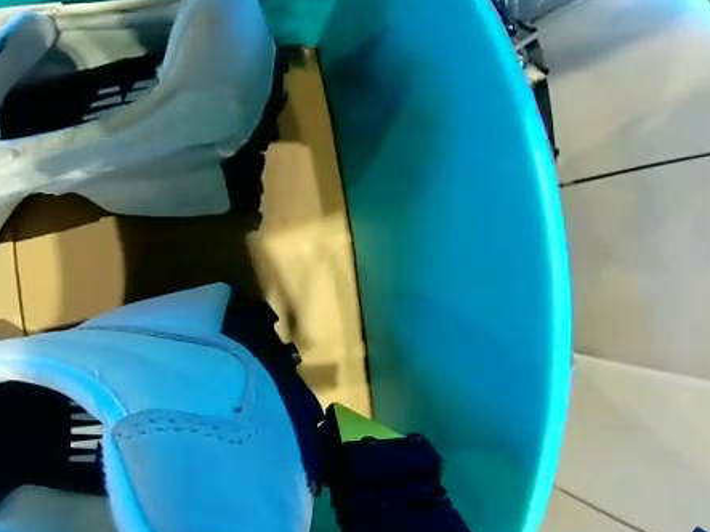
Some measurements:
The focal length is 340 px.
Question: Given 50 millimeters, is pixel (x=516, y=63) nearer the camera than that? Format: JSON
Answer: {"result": false}

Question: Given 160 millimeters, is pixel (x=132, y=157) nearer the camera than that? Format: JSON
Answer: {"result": true}

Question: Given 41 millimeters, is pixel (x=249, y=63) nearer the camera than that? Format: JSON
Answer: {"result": false}

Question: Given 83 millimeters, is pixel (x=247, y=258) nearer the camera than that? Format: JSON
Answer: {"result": false}

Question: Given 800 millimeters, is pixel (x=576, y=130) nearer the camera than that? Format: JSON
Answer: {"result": false}

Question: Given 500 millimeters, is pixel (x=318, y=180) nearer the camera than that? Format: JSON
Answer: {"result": true}

